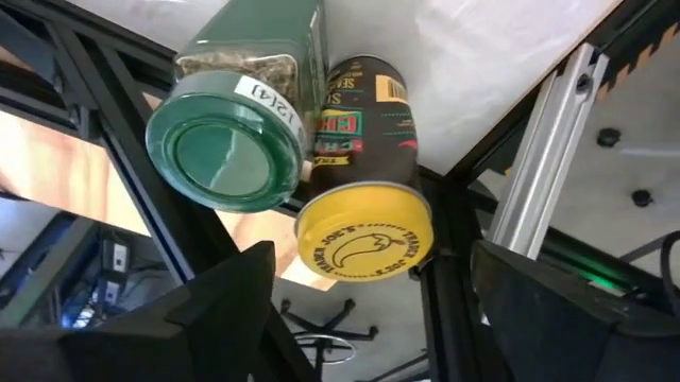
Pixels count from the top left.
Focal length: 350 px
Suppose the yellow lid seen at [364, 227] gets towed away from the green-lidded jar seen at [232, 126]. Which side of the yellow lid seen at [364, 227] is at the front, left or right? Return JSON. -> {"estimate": "right"}
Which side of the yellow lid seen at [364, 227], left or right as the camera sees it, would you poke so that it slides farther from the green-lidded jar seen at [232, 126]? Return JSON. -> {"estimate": "left"}
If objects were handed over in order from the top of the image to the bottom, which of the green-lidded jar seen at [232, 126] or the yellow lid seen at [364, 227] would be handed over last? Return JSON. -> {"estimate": "the yellow lid"}
